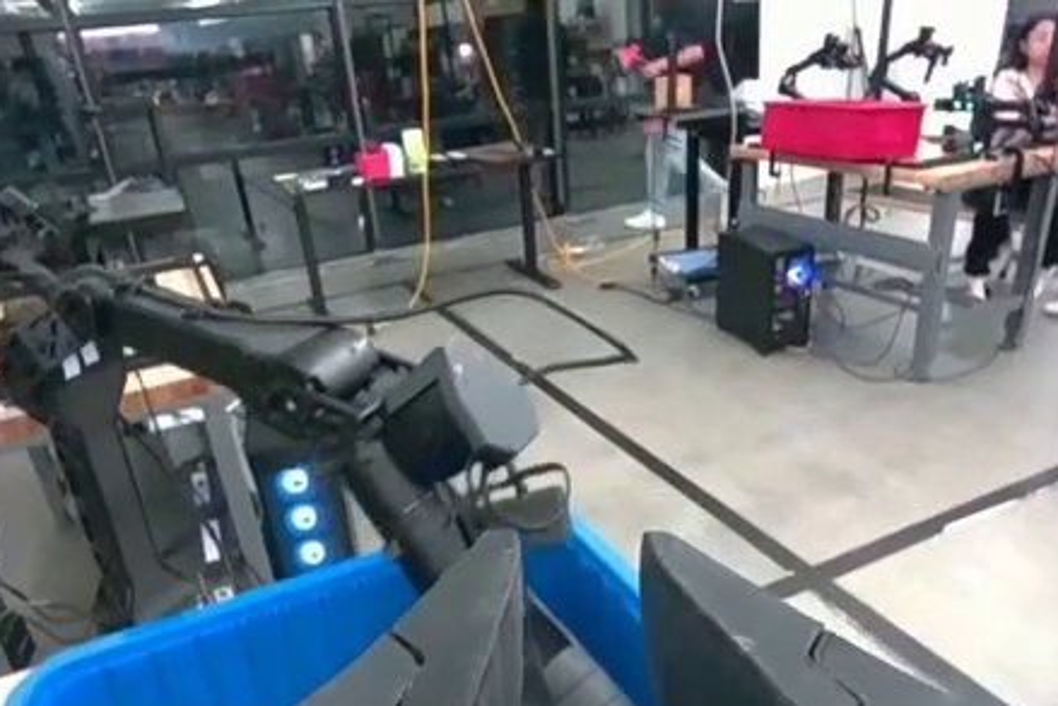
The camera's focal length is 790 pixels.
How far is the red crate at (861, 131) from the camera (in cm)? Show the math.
Real size: about 64.3 cm
Edges: (762, 128), (919, 132)
Size in pixels = sqrt((919 - 762)^2 + (132 - 128)^2) = 157 px
Distance = focal length * real size / size in pixels = 790 * 64.3 / 157 = 323.5 cm
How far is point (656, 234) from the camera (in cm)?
549.6
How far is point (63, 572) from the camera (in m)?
2.241
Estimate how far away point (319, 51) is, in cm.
471.4
